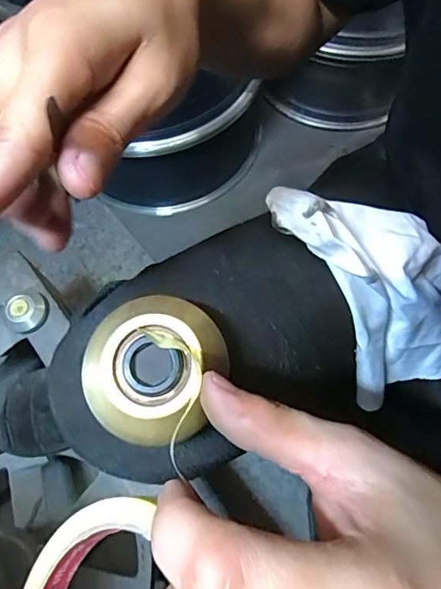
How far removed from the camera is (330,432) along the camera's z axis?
168 millimetres

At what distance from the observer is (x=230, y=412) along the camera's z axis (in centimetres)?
16.9

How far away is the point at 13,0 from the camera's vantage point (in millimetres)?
575

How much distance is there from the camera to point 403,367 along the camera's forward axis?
36.8 cm

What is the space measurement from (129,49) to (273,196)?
14.4 cm

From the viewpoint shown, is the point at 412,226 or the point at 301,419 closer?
the point at 301,419

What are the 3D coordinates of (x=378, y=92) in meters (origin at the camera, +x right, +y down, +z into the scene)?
(0.371, -0.478, 1.009)

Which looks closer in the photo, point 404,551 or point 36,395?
point 404,551

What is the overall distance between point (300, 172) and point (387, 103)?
26.0cm

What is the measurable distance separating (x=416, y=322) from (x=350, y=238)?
8.5cm

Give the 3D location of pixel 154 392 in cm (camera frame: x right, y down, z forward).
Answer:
(-2.7, 3.9, 19.0)

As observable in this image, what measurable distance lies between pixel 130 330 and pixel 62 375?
5.9 cm

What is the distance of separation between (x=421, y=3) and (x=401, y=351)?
23.7 centimetres

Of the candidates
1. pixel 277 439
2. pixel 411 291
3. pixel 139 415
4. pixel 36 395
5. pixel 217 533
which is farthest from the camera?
pixel 36 395

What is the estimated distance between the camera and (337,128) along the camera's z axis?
104.0 cm

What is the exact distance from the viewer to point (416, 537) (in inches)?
5.44

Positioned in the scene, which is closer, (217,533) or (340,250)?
(217,533)

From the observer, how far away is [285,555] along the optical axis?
118 mm

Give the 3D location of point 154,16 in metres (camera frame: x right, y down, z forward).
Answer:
(-0.025, -0.106, 0.160)

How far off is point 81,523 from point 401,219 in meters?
0.284

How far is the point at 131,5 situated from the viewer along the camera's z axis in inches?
6.00

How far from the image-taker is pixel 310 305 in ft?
0.878

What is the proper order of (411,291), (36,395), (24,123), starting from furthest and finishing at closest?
(36,395), (411,291), (24,123)
